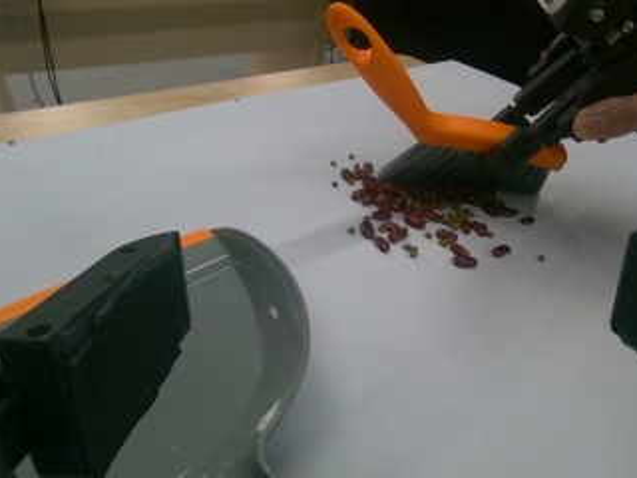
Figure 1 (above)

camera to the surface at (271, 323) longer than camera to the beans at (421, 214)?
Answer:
Nope.
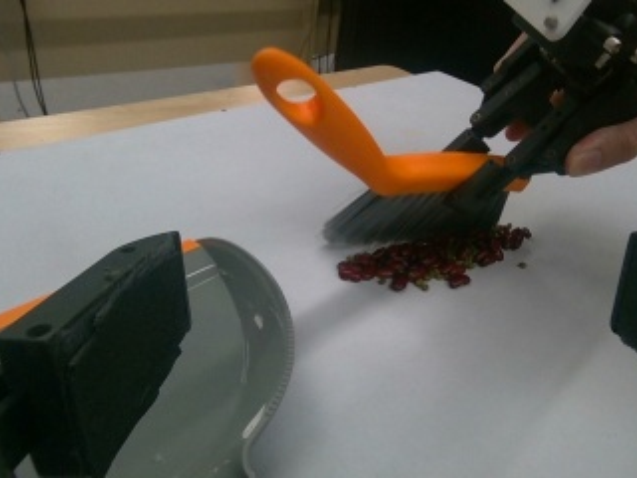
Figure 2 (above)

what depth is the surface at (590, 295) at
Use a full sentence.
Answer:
Relative to the camera, the surface at (590, 295) sits at a depth of 28.2 cm.
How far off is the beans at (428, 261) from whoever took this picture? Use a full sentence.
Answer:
The distance from the camera to the beans at (428, 261) is 29.1 cm.
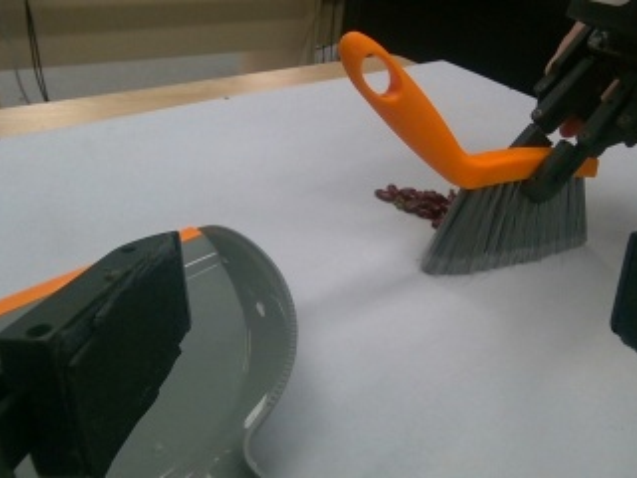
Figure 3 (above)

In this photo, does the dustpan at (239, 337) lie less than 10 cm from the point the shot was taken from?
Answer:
Nope.
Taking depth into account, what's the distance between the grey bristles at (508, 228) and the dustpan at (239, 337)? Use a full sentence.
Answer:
The segment joining the grey bristles at (508, 228) and the dustpan at (239, 337) has a length of 18.3 cm.
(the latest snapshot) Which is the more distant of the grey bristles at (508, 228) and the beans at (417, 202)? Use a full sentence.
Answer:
In terms of distance to the camera, between the grey bristles at (508, 228) and the beans at (417, 202) the larger belongs to the beans.
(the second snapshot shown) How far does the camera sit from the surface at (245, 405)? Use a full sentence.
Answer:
The surface at (245, 405) appears at a camera distance of 19.1 cm.
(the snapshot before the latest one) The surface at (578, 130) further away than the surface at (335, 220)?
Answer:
Nope.
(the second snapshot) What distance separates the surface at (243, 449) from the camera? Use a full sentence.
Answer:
The surface at (243, 449) has a depth from the camera of 16.7 cm.
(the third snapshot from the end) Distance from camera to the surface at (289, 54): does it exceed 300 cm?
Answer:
Nope.
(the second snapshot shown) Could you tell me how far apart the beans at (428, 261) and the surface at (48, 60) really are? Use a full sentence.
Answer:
The vector from the beans at (428, 261) to the surface at (48, 60) has a length of 146.1 cm.
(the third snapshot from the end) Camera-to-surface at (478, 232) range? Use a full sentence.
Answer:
The distance from the camera to the surface at (478, 232) is 30.8 cm.
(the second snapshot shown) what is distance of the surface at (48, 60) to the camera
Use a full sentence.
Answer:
The surface at (48, 60) sits 133.1 cm from the camera.
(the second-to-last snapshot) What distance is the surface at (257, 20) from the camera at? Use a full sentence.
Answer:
The range from the camera to the surface at (257, 20) is 160.7 cm.
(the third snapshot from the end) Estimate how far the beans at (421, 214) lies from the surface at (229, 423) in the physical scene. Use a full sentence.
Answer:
The segment joining the surface at (229, 423) and the beans at (421, 214) has a length of 20.2 cm.
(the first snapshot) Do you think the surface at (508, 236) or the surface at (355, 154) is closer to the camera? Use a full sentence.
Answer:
Out of the surface at (508, 236) and the surface at (355, 154), closest to the camera is the surface at (508, 236).
